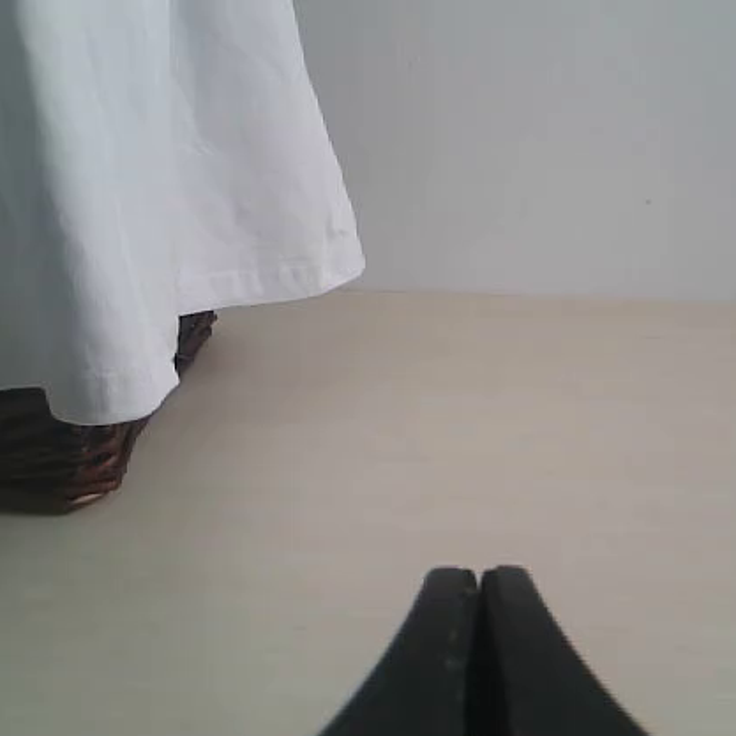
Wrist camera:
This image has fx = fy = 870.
What forward advance puts the fingertips level with the white T-shirt at pixel 108,196? Measure in cm.
=> 23.4 centimeters
Sideways move to line up with the white T-shirt at pixel 108,196, please. Measure in cm.
=> 13.4 centimeters to the left
vertical distance from gripper axis to the white T-shirt at pixel 108,196 (end-effector frame)? Measure in cm.
=> 2.5 centimeters up
